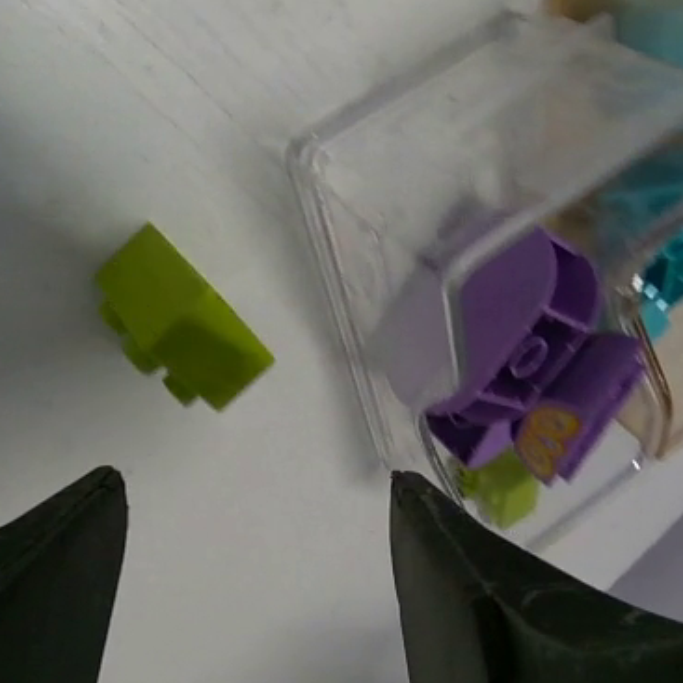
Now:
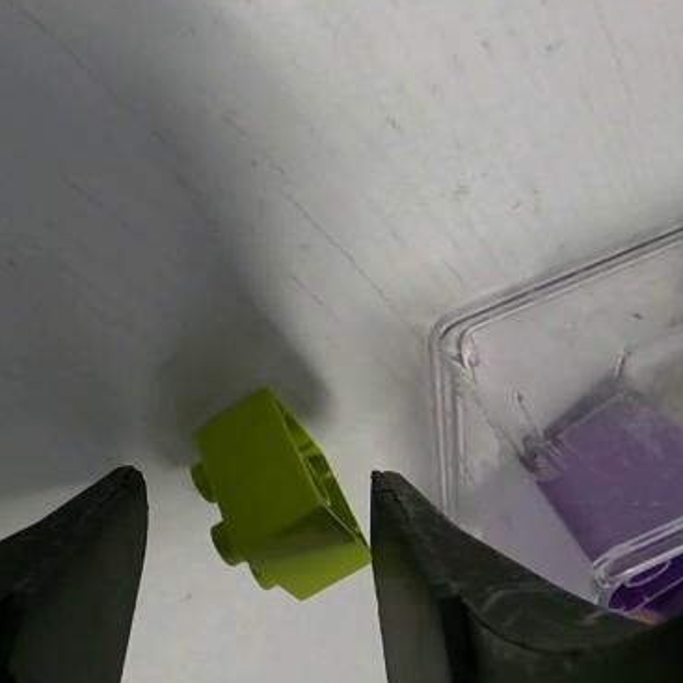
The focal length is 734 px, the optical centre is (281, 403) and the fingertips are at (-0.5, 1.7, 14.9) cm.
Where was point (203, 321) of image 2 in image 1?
[76, 152]
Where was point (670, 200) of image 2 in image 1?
[464, 6]
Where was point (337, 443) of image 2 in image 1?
[229, 281]
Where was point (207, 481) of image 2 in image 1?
[117, 316]
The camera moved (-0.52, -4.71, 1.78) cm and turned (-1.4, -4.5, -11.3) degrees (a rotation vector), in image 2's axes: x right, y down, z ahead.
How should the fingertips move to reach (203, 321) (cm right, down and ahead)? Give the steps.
Same point in image 1: (76, 152)
Lens distortion: small
With the camera's turn undone = (76, 152) rotated by (1.4, 4.5, 11.3) degrees = (189, 106)
Disparity in y = 106 − 321 = -215 px
Pixels from centre = 106 − 403 = -297 px
Depth = (focal length × move down − pixels from centre × move ahead) ÷ disparity = (734 × (-4.71) − (-297) × 1.78) ÷ (-215) = (-3457.14 − (-528.66)) ÷ (-215) = -2928.48 ÷ (-215) = 13.6 cm
Right of the camera = (x − centre x) × depth ÷ focal length = (203 − 281) × 13.6 ÷ 734 = -1.4 cm
Down from the camera = (y − centre y) × depth ÷ focal length = (321 − 403) × 13.6 ÷ 734 = -1.5 cm
From the fingertips = (right, down, depth) − fingertips = (-1.4, -1.5, 13.6) − (-0.5, 1.7, 14.9) = (-0.9, -3.2, -1.3) cm
Is that point where the fingertips would close? no
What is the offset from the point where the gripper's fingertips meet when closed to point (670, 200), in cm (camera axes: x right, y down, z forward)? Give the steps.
Same point in image 1: (464, 6)
Lens distortion: small
With the camera's turn undone = (464, 6) rotated by (1.4, 4.5, 11.3) degrees = (609, 23)
Disparity in y = 23 − 200 = -177 px
Pixels from centre = 23 − 403 = -380 px
Depth = (focal length × move down − pixels from centre × move ahead) ÷ disparity = (734 × (-4.71) − (-380) × 1.78) ÷ (-177) = (-3457.14 − (-676.4)) ÷ (-177) = -2780.74 ÷ (-177) = 15.7 cm
Right of the camera = (x − centre x) × depth ÷ focal length = (670 − 281) × 15.7 ÷ 734 = 8.3 cm
Down from the camera = (y − centre y) × depth ÷ focal length = (200 − 403) × 15.7 ÷ 734 = -4.3 cm
From the fingertips = (right, down, depth) − fingertips = (8.3, -4.3, 15.7) − (-0.5, 1.7, 14.9) = (8.8, -6.0, 0.8) cm
Is that point where the fingertips would close? no
